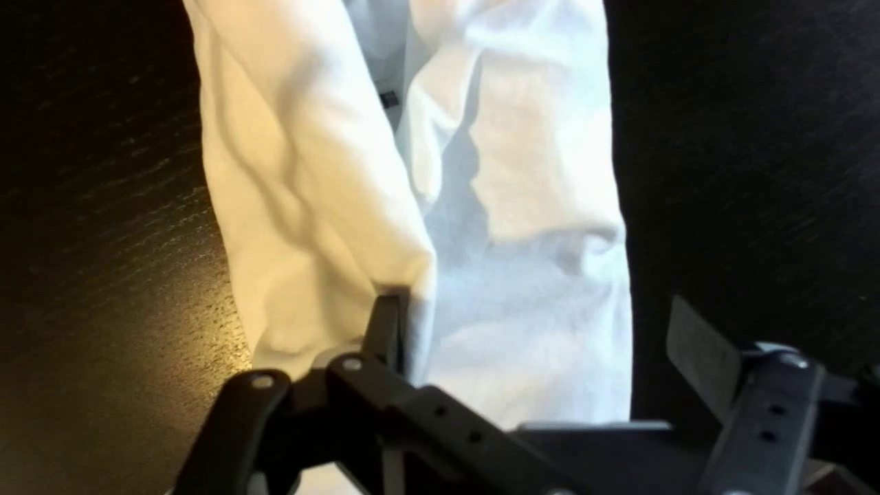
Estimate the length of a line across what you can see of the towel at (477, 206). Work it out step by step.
True span ≈ 14.9 cm
Edges: (218, 221), (617, 198)
Span in pixels = √((617 - 218)² + (221 - 198)²) = 400 px
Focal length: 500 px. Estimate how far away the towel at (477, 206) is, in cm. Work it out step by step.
Distance = focal length × true span / span in pixels = 500 × 14.9 / 400 = 18.6 cm
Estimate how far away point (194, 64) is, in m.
0.22
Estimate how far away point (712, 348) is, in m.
0.14
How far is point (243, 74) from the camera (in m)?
0.17
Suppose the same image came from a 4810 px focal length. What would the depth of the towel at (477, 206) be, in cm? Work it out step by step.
Distance = focal length × true span / span in pixels = 4810 × 14.9 / 400 = 179.2 cm
